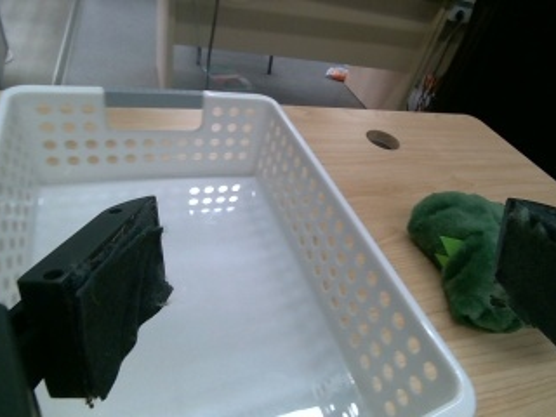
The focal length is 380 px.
what is distance of the spot at pixel [14, 252] to the camera 233 millimeters
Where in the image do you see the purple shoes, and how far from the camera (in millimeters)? not in this picture
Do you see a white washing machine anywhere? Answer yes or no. no
depth check: the spot at pixel [26, 63] vs the plush toy, which is farther the spot at pixel [26, 63]
Camera-to-spot at pixel [497, 174] range? 522 millimeters
Tell me the distance between the camera and the basket near [185, 96]. 323 millimeters
